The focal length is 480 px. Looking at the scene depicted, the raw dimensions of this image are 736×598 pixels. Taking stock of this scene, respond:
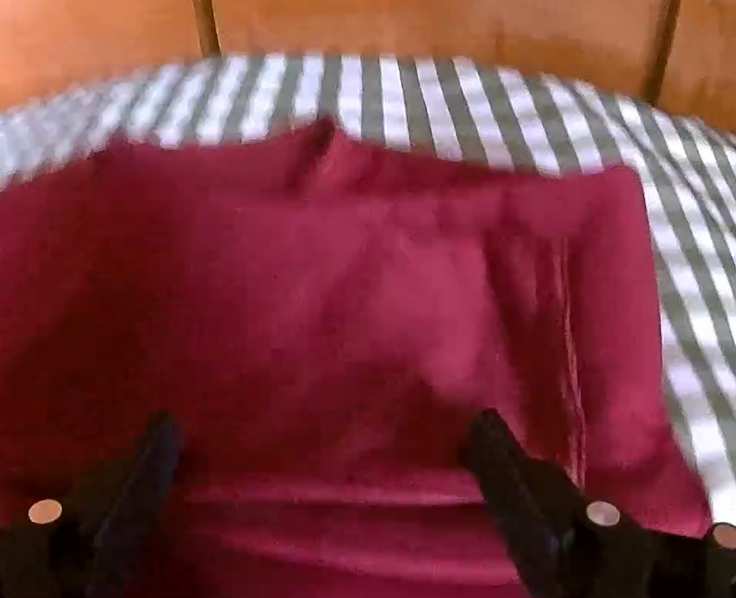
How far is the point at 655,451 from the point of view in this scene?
124 mm

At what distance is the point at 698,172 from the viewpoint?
25.5 centimetres

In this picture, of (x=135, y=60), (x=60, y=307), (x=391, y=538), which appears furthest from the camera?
(x=135, y=60)

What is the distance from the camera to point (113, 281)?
0.161m

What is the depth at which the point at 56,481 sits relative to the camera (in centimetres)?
11.6

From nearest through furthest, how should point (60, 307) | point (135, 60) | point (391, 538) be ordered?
point (391, 538) → point (60, 307) → point (135, 60)

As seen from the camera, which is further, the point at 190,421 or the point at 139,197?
the point at 139,197

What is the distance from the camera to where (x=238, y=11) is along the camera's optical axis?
32.1cm

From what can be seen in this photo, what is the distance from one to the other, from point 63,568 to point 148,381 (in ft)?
0.281

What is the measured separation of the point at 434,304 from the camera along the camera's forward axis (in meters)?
0.157

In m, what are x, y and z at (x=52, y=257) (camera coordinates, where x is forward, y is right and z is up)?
(0.167, -0.132, 0.017)

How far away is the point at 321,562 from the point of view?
0.110 metres

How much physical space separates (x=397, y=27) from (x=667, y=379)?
31.6cm

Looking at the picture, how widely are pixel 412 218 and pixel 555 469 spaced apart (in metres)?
0.113

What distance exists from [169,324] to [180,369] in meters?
0.019

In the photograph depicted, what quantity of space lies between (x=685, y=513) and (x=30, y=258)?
260 millimetres

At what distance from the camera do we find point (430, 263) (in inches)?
6.56

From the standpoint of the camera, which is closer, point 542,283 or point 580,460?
point 580,460

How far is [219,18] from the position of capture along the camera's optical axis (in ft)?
1.066

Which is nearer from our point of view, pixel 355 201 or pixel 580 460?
pixel 580 460

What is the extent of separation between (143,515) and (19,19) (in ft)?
1.547

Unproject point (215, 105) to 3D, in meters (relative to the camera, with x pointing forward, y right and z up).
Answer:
(0.293, -0.102, 0.133)

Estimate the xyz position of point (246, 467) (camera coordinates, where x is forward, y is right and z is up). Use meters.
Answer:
(0.120, -0.032, -0.046)
